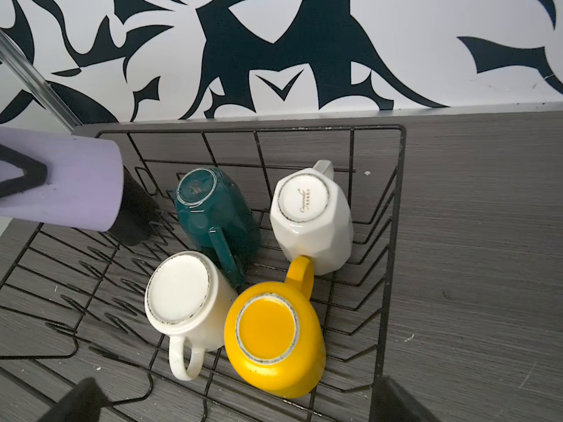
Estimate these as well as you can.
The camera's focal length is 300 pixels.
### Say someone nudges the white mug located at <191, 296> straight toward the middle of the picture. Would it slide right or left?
Right

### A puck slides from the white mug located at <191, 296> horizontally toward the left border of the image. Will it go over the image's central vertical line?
No

